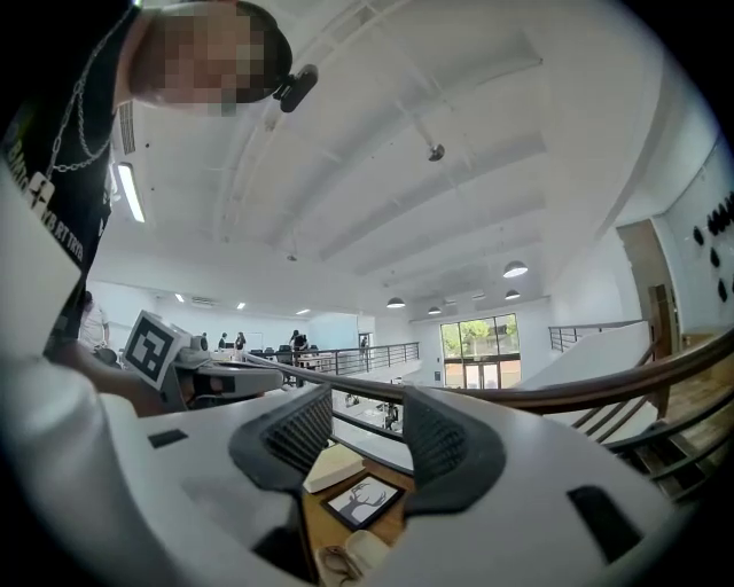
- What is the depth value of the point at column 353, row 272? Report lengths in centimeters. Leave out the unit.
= 561.7
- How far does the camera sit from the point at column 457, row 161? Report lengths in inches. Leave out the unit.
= 84.4
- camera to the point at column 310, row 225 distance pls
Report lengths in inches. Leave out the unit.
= 139.5
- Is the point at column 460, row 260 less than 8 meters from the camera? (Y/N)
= Y
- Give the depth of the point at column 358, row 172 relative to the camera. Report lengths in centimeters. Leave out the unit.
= 219.2
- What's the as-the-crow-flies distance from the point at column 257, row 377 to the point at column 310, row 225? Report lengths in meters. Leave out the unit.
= 3.938
